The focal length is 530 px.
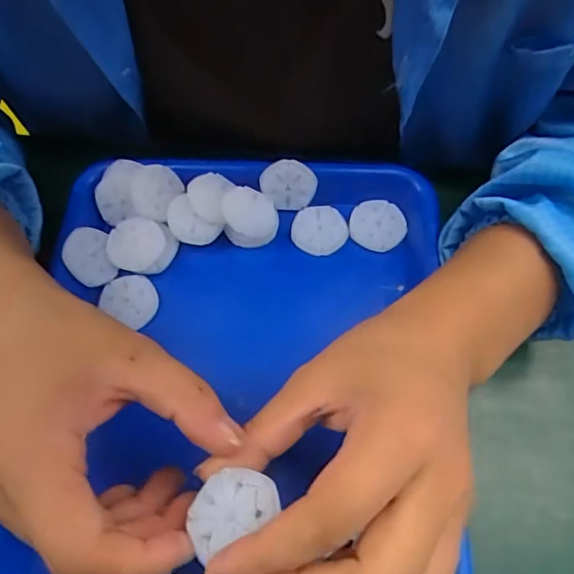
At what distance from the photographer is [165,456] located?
0.273m

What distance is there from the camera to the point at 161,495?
251mm

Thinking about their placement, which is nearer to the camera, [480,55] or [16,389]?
[16,389]

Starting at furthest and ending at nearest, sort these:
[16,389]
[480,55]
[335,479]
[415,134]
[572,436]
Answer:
[415,134] → [572,436] → [480,55] → [16,389] → [335,479]

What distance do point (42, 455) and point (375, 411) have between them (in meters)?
0.123

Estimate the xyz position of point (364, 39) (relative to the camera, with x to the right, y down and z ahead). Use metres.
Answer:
(0.042, -0.135, 0.288)

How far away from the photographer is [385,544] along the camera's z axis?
0.607 feet

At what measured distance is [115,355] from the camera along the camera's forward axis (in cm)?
22.5

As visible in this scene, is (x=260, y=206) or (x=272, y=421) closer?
(x=272, y=421)

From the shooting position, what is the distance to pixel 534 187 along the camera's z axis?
0.285 m

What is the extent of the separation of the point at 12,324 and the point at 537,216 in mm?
257

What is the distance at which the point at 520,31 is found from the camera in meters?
0.259

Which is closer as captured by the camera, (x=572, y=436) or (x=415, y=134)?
(x=572, y=436)

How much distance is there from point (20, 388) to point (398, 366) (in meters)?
0.154

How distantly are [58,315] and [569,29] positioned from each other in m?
0.273

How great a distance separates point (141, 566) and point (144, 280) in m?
0.195

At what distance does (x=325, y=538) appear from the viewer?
178mm

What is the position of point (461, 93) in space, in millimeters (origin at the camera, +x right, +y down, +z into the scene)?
(101, -112, 307)

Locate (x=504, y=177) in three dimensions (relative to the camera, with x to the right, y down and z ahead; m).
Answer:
(0.122, -0.061, 0.295)

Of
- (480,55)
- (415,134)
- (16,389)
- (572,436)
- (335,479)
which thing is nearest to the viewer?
(335,479)

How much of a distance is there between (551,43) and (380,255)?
157 mm

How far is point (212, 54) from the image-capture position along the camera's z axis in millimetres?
318

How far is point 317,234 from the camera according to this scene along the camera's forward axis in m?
0.361
